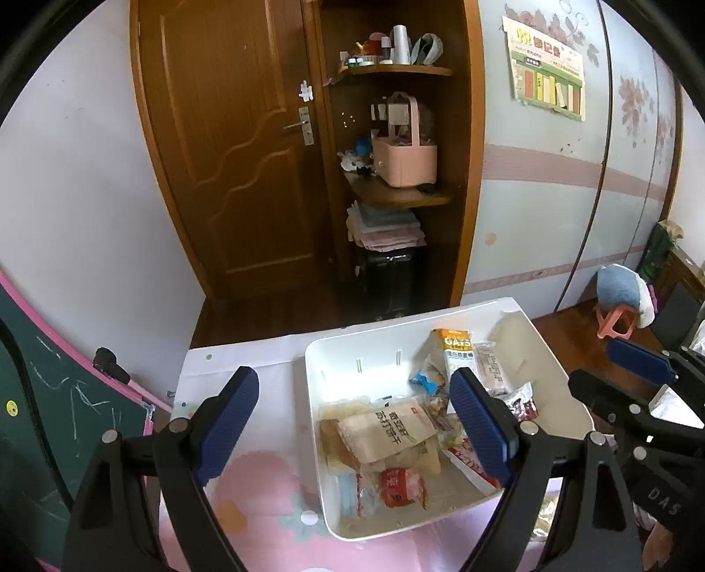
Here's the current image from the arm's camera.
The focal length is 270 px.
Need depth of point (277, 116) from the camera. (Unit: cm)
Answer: 100.2 cm
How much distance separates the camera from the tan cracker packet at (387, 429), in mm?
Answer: 268 mm
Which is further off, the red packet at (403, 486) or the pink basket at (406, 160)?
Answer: the pink basket
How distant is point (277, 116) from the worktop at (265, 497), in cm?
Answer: 133.1 cm
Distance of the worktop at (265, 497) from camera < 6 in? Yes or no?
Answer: no
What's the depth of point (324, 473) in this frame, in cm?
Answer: 22.8 cm
